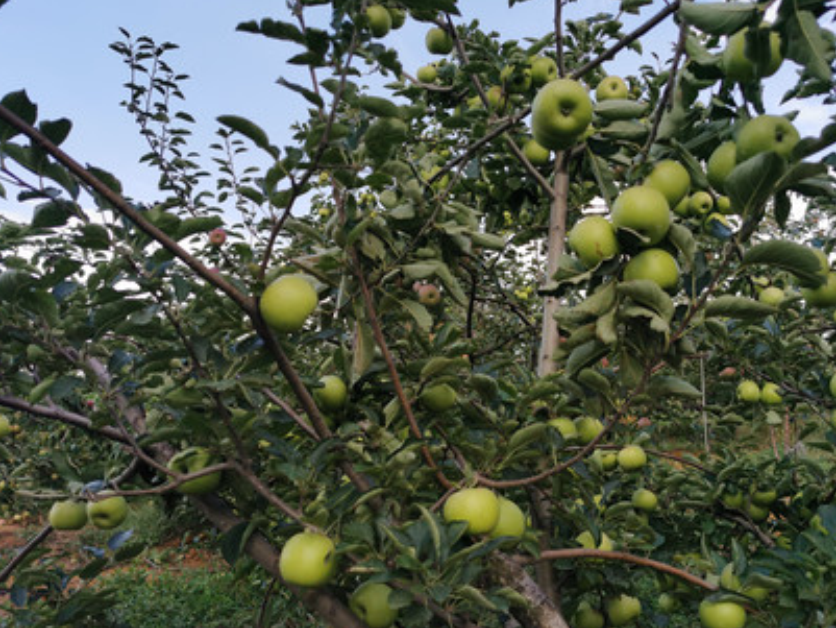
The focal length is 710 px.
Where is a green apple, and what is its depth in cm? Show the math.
Location: (561, 113)
Opposite edges: (549, 149), (574, 80)
Apparent size = √((574 − 549)² + (149 − 80)²) = 73 px
Real size ≈ 8.3 cm
Depth = focal length × real size ÷ apparent size = 710 × 8.3 ÷ 73 = 80.7 cm
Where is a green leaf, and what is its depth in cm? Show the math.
Location: (787, 259)
Opposite edges: (749, 249), (822, 276)
Apparent size = √((822 − 749)² + (276 − 249)²) = 78 px
Real size ≈ 7.0 cm
Depth = focal length × real size ÷ apparent size = 710 × 7.0 ÷ 78 = 63.7 cm
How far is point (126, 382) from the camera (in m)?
0.983
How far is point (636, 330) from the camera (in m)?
0.749
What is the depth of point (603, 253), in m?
0.718
